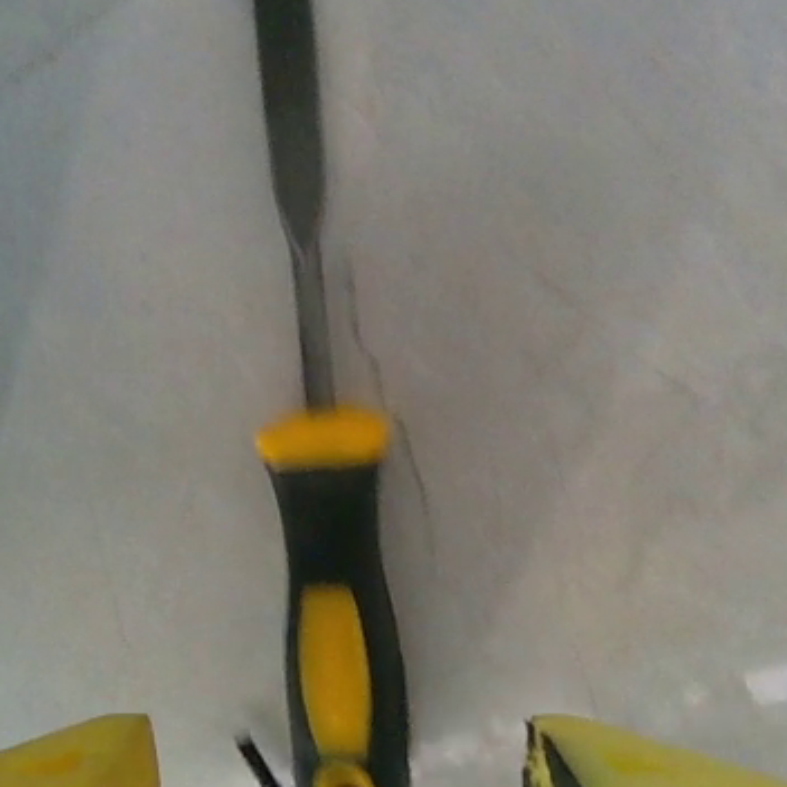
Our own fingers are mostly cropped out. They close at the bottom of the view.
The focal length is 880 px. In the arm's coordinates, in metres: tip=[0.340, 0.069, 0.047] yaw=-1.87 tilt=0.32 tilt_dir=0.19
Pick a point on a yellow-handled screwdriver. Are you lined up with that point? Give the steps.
Yellow-handled screwdriver: pixel (336, 607)
Going straight down, the gripper lands at: (362, 677)
Error right in the picture ≈ -0.004 m
Error up in the picture ≈ 0.009 m
Picture right, in the arm's axes = (cos(yaw), sin(yaw)) = (cos(-1.87), sin(-1.87)) = (-0.295, -0.956)
Picture up, in the arm's axes = (-sin(yaw), cos(yaw)) = (0.956, -0.295)
Move = error right × picture right + error up × picture up = -0.004 × (-0.295, -0.956) + 0.009 × (0.956, -0.295) = (0.010, 0.001) m
Target = tip + move = (0.340, 0.069) + (0.010, 0.001) = (0.350, 0.070) m
Length of the move = √(0.010² + 0.001²) = 0.010 m
Lined up (within 0.02 m)? 0.010 < 0.02, so yes
